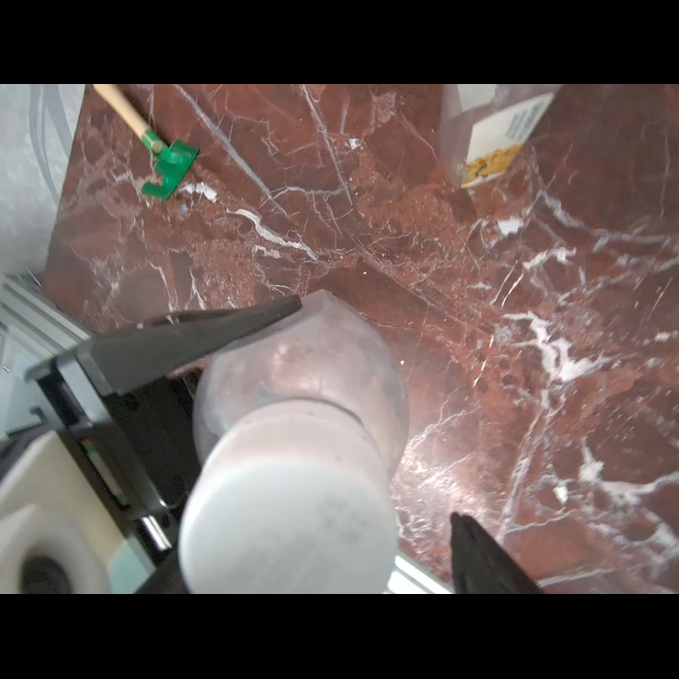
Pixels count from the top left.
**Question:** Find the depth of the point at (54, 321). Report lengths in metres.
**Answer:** roughly 0.473 m

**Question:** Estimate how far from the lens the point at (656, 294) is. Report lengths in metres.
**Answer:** roughly 0.276 m

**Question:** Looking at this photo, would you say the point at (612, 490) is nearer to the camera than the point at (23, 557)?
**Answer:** no

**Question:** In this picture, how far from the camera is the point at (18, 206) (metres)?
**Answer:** roughly 0.470 m

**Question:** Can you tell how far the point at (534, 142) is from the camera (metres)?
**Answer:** roughly 0.291 m

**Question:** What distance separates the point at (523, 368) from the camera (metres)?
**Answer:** roughly 0.309 m

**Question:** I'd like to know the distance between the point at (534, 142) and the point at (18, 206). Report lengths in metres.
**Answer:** roughly 0.681 m

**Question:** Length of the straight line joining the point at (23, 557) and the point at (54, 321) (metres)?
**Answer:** roughly 0.552 m

